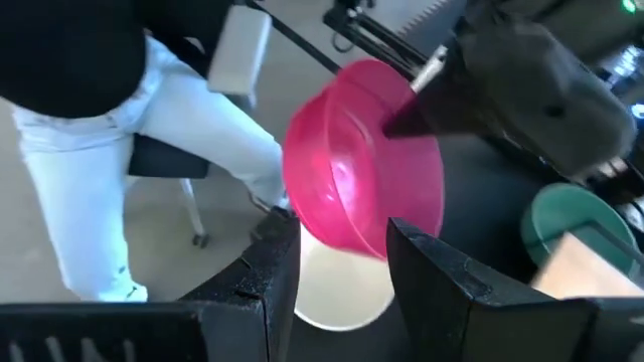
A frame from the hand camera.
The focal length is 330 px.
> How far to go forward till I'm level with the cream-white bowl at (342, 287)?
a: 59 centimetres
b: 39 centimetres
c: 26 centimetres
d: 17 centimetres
c
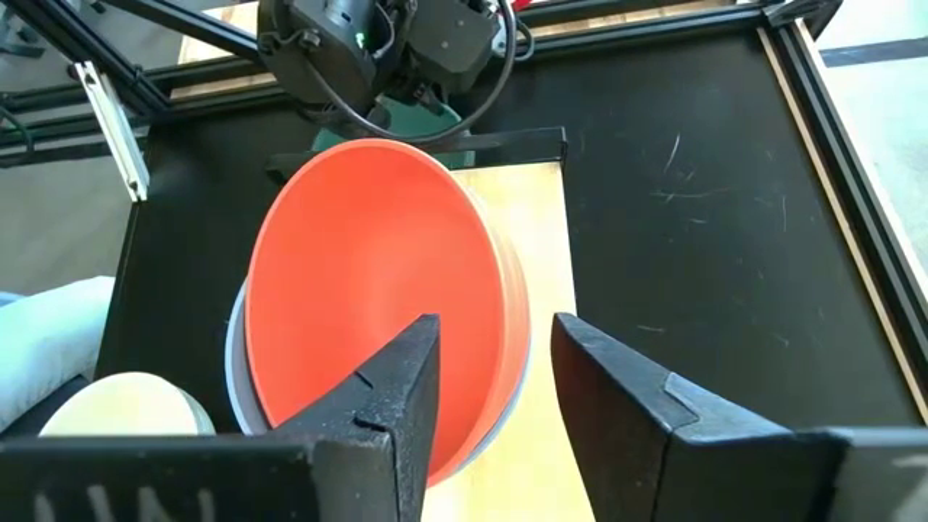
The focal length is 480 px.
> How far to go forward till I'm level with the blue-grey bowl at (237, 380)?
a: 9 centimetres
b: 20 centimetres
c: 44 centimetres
a
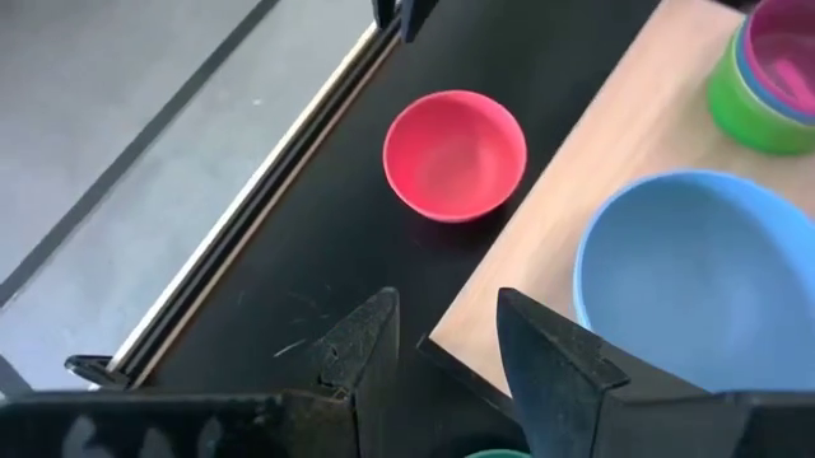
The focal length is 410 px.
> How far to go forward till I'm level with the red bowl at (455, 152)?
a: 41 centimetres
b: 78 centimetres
a
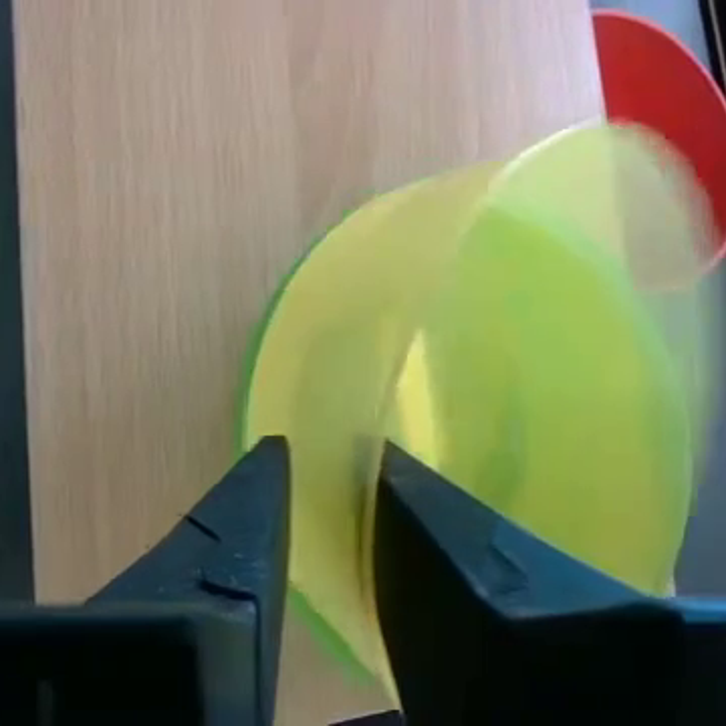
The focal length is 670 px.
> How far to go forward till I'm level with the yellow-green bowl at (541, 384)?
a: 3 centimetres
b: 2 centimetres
a
